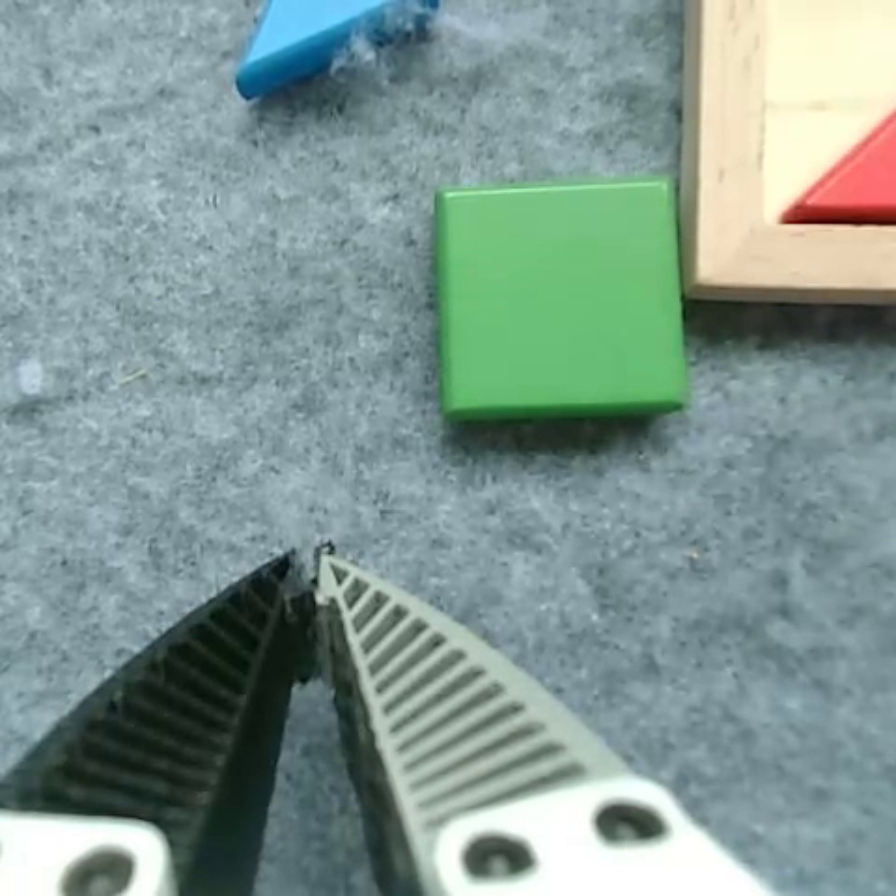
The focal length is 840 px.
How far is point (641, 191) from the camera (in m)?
0.125
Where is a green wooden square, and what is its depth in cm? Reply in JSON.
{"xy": [562, 295], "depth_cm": 12.4}
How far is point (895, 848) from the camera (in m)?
0.125
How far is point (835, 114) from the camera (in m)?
0.130
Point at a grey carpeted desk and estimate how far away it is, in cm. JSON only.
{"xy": [4, 374], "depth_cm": 14.0}
